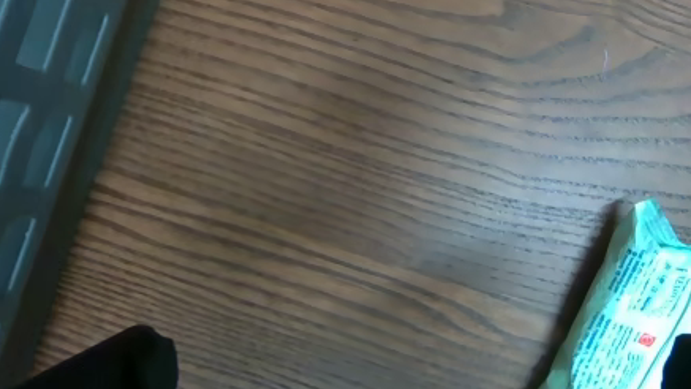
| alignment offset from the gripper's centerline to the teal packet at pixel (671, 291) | 3.6 inches to the right, 1.8 inches down. |
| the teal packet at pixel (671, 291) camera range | 7.1 inches. |
